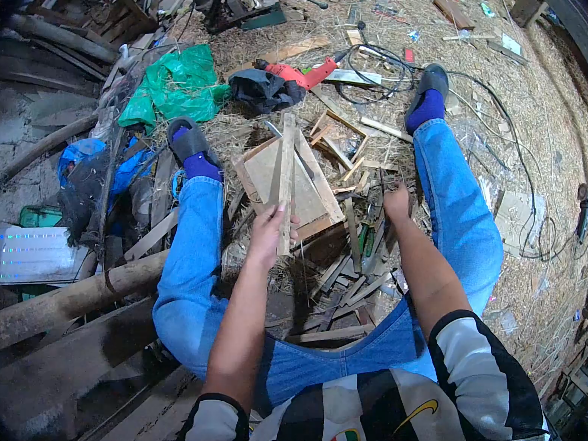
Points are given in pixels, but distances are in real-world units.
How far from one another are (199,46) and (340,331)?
107.8cm

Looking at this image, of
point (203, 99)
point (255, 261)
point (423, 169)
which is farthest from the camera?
point (203, 99)

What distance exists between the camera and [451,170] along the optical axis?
1.556ft

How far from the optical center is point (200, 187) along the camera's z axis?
24.31 inches

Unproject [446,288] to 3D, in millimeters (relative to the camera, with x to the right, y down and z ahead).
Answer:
(245, 109, 303)

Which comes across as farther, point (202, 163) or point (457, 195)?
point (202, 163)

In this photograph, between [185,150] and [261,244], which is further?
[185,150]

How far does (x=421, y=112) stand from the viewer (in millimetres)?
610

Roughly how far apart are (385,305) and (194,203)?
2.290 feet

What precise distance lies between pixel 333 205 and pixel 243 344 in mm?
375

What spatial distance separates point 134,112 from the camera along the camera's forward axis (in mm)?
540

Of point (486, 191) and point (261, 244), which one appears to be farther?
point (486, 191)

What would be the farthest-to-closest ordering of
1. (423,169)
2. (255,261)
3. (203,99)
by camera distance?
(203,99) > (423,169) > (255,261)

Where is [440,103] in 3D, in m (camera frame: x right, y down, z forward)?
(0.458, -0.373, 0.555)

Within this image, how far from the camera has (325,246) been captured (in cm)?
70.2

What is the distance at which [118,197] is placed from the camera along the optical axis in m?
0.667

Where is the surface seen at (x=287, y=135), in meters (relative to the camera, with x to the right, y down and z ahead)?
(-0.015, -0.193, 0.506)

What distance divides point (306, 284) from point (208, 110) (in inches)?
24.97

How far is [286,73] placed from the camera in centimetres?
62.0

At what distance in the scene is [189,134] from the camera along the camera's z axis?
61.0cm

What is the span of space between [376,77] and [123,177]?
91.4cm

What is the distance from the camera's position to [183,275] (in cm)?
46.7

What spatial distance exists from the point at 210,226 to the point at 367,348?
1.582 feet
